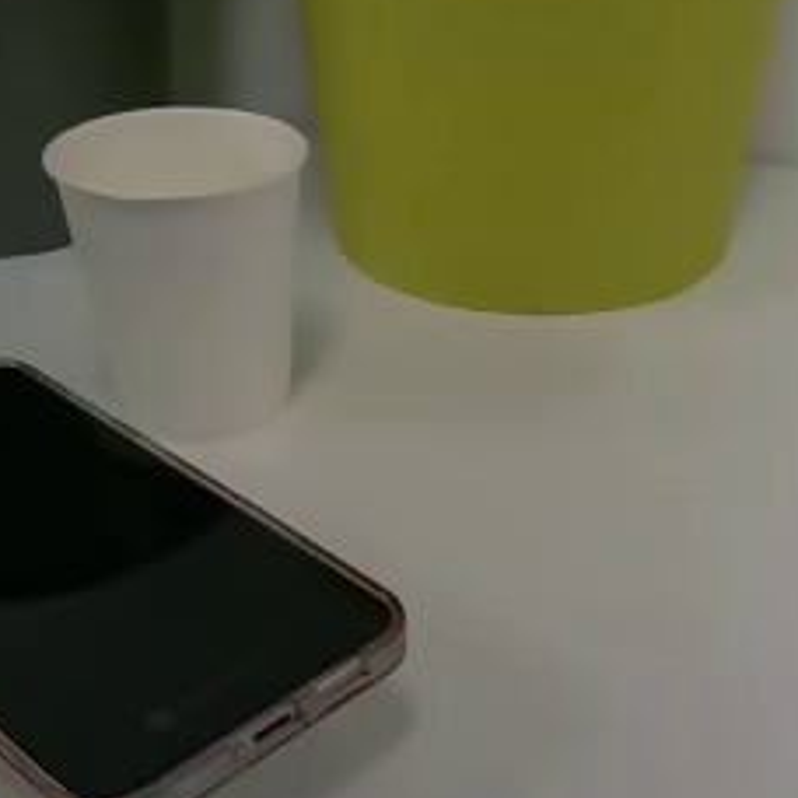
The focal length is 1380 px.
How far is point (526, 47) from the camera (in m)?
0.44
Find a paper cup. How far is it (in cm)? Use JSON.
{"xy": [187, 253], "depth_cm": 36.8}
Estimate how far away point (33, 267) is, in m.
0.51
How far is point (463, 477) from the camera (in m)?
0.40
